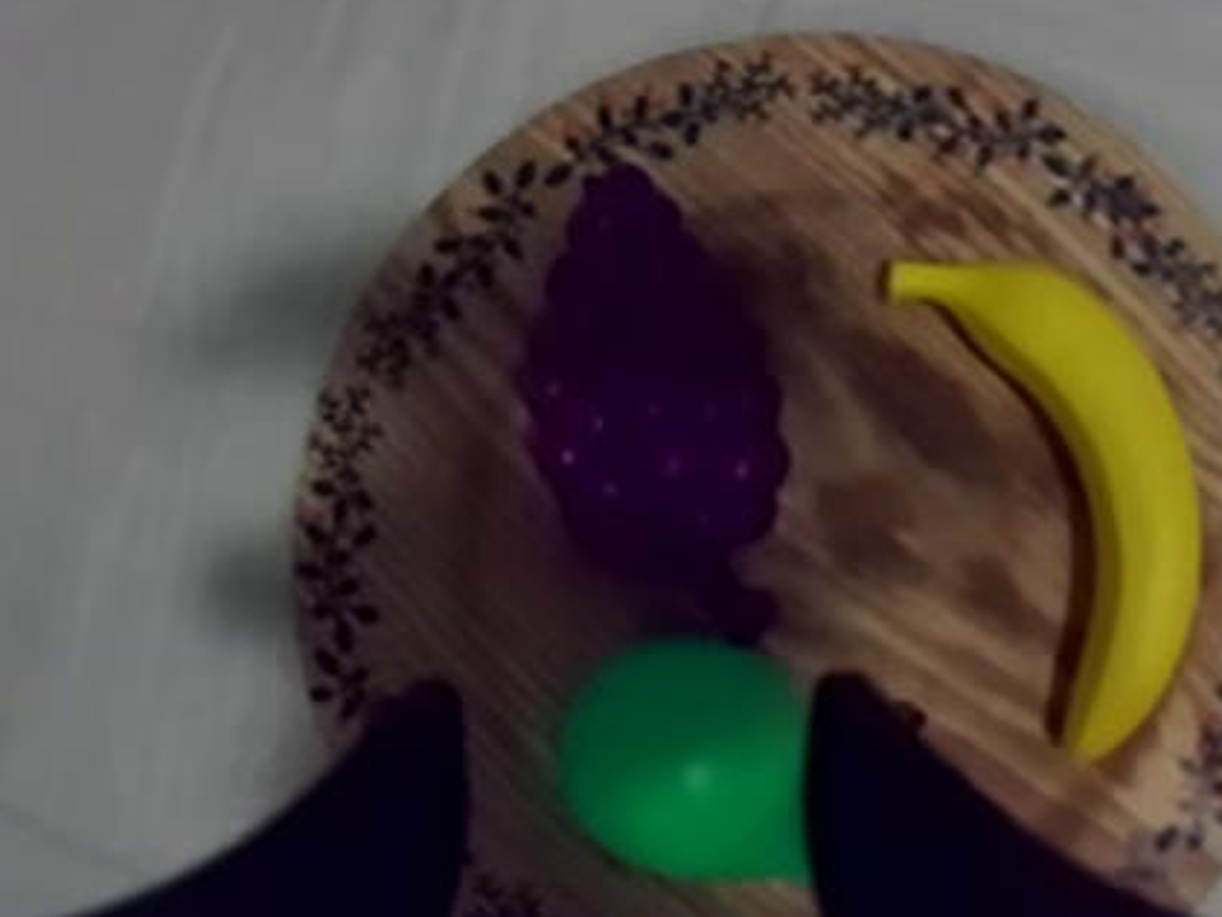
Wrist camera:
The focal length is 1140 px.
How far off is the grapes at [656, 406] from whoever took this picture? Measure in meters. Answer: 0.268 meters
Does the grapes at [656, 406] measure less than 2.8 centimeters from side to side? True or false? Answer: false
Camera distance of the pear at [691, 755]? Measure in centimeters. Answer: 25.6 centimeters
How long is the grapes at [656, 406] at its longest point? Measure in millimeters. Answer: 116 millimeters
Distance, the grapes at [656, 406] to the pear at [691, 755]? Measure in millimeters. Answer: 82 millimeters
